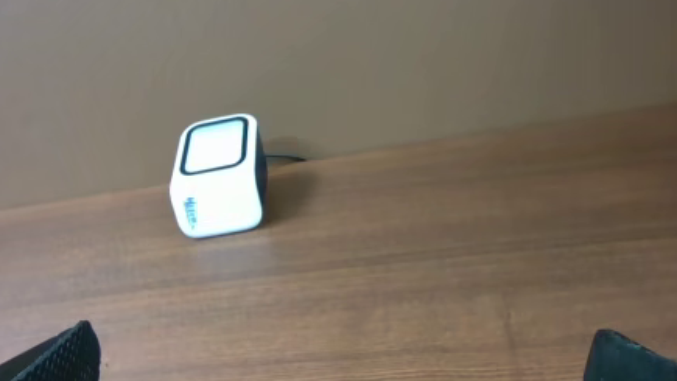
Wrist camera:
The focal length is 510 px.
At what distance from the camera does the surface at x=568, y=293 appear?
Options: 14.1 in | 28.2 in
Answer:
14.1 in
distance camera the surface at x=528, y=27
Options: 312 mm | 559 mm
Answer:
559 mm
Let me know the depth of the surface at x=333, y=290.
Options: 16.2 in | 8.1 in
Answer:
16.2 in
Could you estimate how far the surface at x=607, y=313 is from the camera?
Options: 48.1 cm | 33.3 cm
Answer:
33.3 cm
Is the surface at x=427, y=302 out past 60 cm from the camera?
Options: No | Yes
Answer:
No
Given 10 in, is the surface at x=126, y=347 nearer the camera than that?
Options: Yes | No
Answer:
No
